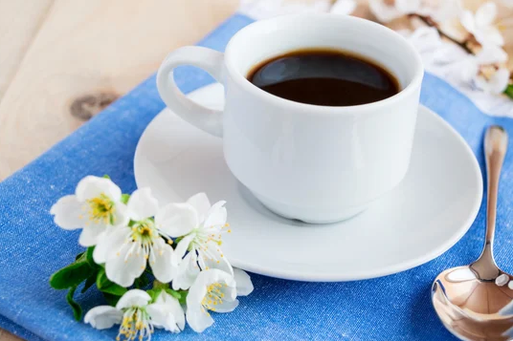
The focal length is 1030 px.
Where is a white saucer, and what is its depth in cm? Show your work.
Location: (332, 245)
Edges: (137, 181), (470, 222)
Span in the image = √((470 - 137)² + (222 - 181)²) = 336 px
True span ≈ 13.4 cm
Distance = focal length × true span / span in the image = 1030 × 13.4 / 336 = 41.1 cm
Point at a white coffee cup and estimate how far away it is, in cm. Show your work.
Location: (306, 134)
Edges: (159, 71), (410, 151)
Span in the image = √((410 - 159)² + (151 - 71)²) = 263 px
True span ≈ 9.9 cm
Distance = focal length × true span / span in the image = 1030 × 9.9 / 263 = 38.8 cm
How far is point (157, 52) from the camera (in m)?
0.557
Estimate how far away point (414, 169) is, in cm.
43.9
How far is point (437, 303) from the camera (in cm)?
38.7
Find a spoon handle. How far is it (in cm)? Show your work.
Location: (492, 173)
Edges: (484, 278), (496, 125)
Span in the image = √((496 - 484)² + (278 - 125)²) = 153 px
True span ≈ 7.0 cm
Distance = focal length × true span / span in the image = 1030 × 7.0 / 153 = 47.1 cm
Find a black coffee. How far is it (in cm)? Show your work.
Location: (323, 77)
Edges: (249, 74), (398, 85)
Span in the image = √((398 - 249)² + (85 - 74)²) = 149 px
True span ≈ 6.1 cm
Distance = focal length × true span / span in the image = 1030 × 6.1 / 149 = 42.2 cm
